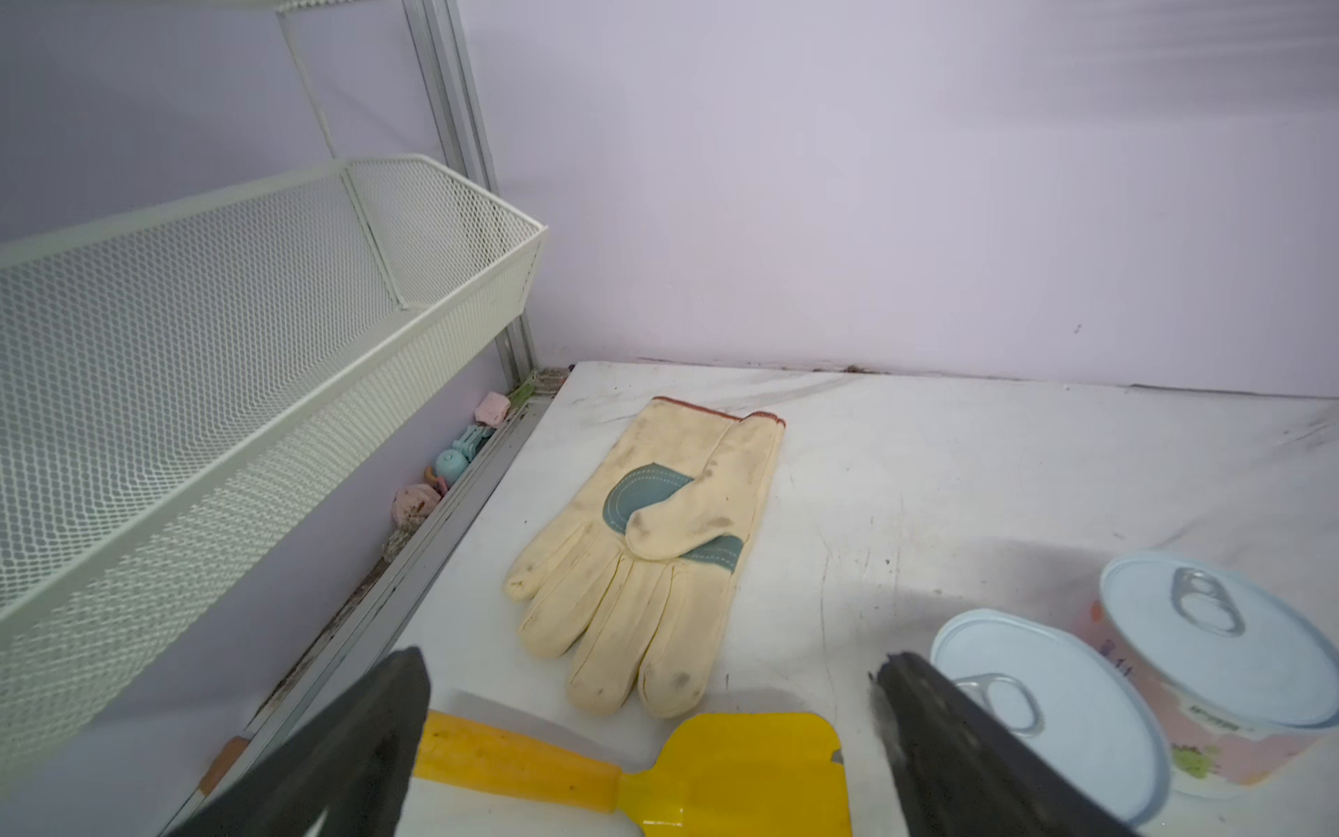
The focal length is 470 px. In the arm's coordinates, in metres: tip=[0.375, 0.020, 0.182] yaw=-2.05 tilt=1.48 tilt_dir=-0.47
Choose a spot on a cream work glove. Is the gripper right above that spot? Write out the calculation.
Cream work glove: pixel (653, 550)
Spot straight below the gripper: below the image
Offset right in the image ≈ -0.014 m
Offset up in the image ≈ 0.159 m
Image right, in the arm's axes = (cos(yaw), sin(yaw)) = (cos(-2.05), sin(-2.05)) = (-0.461, -0.887)
Image up, in the arm's axes = (-sin(yaw), cos(yaw)) = (0.887, -0.461)
Move = offset right × image right + offset up × image up = -0.014 × (-0.461, -0.887) + 0.159 × (0.887, -0.461) = (0.147, -0.061) m
New position = tip + move = (0.375, 0.020) + (0.147, -0.061) = (0.522, -0.041) m
Distance to move = √(0.147² + (-0.061)²) = 0.159 m
Lined up (within 0.02 m)? 0.159 ≥ 0.02, so no
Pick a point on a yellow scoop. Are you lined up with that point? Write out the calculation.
Yellow scoop: pixel (724, 775)
Spot straight below the gripper: below the image
Offset right in the image ≈ 0.018 m
Offset up in the image ≈ 0.046 m
Image right, in the arm's axes = (cos(yaw), sin(yaw)) = (cos(-2.05), sin(-2.05)) = (-0.461, -0.887)
Image up, in the arm's axes = (-sin(yaw), cos(yaw)) = (0.887, -0.461)
Move = offset right × image right + offset up × image up = 0.018 × (-0.461, -0.887) + 0.046 × (0.887, -0.461) = (0.033, -0.037) m
New position = tip + move = (0.375, 0.020) + (0.033, -0.037) = (0.408, -0.017) m
Distance to move = √(0.033² + (-0.037)²) = 0.050 m
Lined up (within 0.02 m)? 0.050 ≥ 0.02, so no
